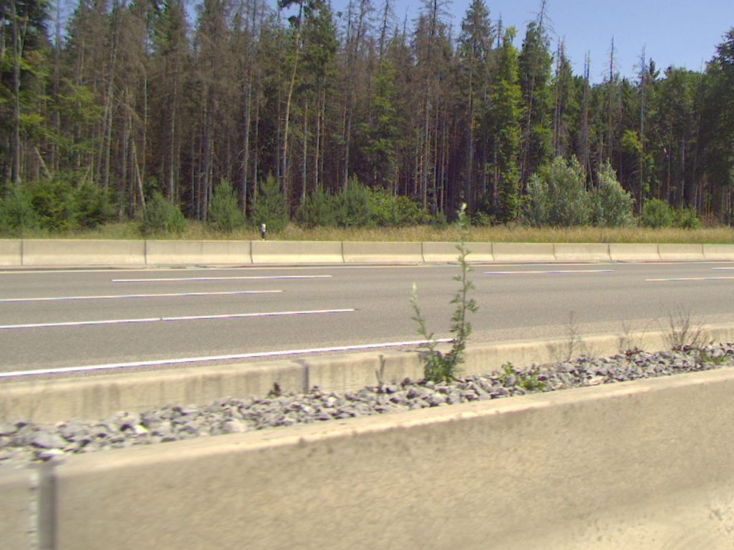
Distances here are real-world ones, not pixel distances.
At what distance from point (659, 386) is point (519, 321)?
25.5ft

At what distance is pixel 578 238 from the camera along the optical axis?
120ft

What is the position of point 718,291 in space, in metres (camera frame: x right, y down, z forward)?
(8.25, 0.38, 16.08)

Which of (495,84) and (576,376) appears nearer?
(576,376)

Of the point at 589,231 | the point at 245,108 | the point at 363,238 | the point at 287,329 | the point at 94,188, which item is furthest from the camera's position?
the point at 245,108

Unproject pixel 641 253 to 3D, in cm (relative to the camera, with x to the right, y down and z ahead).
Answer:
(1355, -105, 3384)

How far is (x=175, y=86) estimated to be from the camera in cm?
6039

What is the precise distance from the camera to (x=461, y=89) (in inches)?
2855

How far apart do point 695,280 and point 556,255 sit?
38.7ft

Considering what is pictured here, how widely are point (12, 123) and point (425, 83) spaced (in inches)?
1323

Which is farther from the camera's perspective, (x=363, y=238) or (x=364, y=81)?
(x=364, y=81)

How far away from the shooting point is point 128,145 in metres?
61.0

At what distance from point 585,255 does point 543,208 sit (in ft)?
75.9

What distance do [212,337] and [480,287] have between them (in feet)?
28.5

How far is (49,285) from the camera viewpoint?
1512 cm

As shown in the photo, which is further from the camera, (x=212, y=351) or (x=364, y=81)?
(x=364, y=81)

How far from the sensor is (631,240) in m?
33.7

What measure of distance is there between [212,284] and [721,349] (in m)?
12.9

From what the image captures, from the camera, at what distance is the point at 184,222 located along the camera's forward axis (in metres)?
41.0

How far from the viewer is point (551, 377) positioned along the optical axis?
3509 millimetres

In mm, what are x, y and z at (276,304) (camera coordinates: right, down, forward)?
(-1601, 477, 12641)

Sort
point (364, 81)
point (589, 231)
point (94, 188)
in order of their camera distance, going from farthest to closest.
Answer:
point (364, 81) > point (94, 188) > point (589, 231)

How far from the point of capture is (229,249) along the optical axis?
80.1 feet
